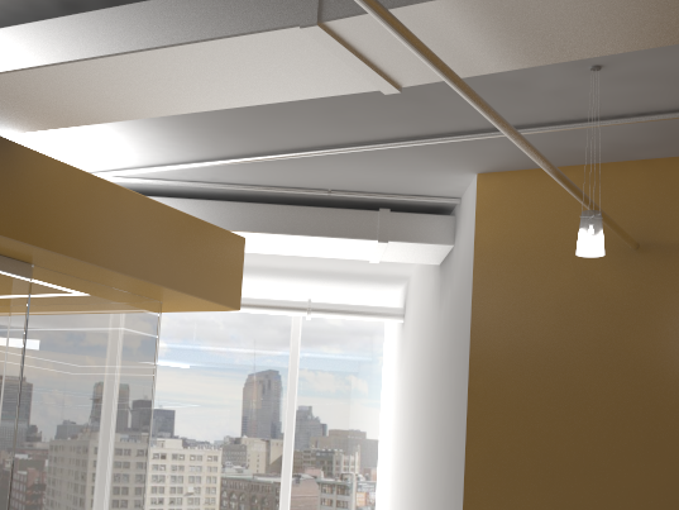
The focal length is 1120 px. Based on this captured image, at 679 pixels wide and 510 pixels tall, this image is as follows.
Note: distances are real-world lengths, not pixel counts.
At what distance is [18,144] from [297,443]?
405 inches

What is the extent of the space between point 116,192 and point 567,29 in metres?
4.32

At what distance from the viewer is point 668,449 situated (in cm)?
874

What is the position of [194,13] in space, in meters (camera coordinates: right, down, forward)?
(-0.78, -1.30, 6.07)

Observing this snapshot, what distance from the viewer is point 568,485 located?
901 centimetres

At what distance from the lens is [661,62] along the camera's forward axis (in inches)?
287

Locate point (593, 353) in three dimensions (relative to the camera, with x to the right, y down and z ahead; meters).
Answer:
(2.03, 0.80, 9.15)

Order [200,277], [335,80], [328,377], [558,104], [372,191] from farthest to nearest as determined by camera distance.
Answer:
[328,377] → [372,191] → [200,277] → [558,104] → [335,80]

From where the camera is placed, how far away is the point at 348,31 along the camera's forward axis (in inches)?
227

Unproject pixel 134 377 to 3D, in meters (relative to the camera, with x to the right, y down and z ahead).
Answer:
(-1.81, 1.08, 9.76)

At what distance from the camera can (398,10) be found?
5.53 m

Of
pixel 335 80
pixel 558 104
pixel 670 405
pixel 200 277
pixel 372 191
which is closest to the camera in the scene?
pixel 335 80

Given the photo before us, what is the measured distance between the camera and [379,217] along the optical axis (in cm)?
1100

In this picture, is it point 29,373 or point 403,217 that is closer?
point 29,373

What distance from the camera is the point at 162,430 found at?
680 inches

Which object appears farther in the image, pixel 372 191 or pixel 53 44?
pixel 372 191

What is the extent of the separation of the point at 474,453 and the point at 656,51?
3.78m

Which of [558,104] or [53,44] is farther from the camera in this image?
[558,104]

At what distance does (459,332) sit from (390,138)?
211cm

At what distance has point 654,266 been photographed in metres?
9.08

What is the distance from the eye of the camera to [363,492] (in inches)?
680

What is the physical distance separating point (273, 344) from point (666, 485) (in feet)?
31.6

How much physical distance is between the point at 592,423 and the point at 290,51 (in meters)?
4.45
